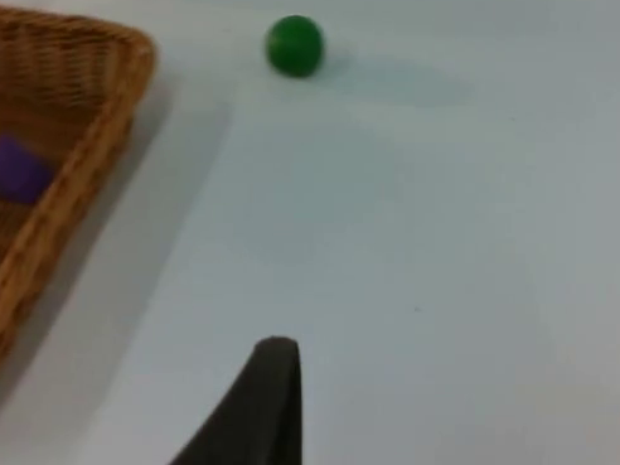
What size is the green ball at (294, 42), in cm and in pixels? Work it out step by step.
Actual size ≈ 4.4 cm
Opposite edges: (294, 15), (294, 76)
Apparent size = 76 − 15 = 61 px
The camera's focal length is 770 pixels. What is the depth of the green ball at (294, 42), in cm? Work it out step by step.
Depth = focal length × actual size ÷ apparent size = 770 × 4.4 ÷ 61 = 55.5 cm
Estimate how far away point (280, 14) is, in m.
0.64
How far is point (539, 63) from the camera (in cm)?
59.2
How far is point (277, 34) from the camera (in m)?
0.56
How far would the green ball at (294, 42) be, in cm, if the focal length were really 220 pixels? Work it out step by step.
Depth = focal length × actual size ÷ apparent size = 220 × 4.4 ÷ 61 = 15.9 cm
